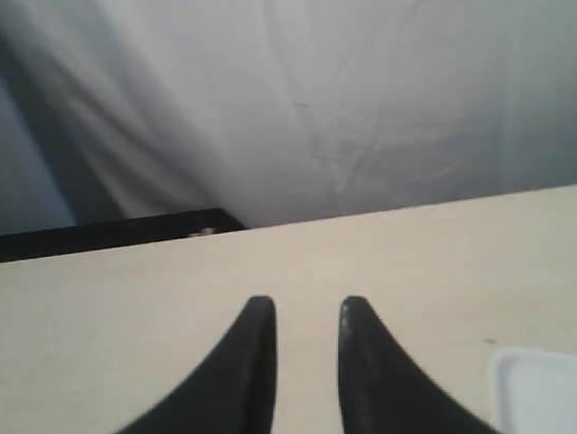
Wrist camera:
Q: Let me know the depth of the point at (22, 192). Report lengths in centimeters.
A: 91.1
Q: distance camera the dark strip seen at (96, 234)
Report lengths in centimeters.
A: 94.1
Q: How far is the point at (280, 166) from where the picture was taken, in centimeters?
A: 75.5
Q: What distance separates the point at (295, 20) from the camera, in centimeters?
A: 63.1
Q: What is the depth value of the point at (135, 274), in centimeters?
A: 58.3
Q: Ranking the point at (465, 152) and the point at (160, 294) by distance from the camera, which comes out farther?
A: point at (465, 152)
Q: What's the range from the camera to the point at (319, 359), in centimeters?
A: 47.4
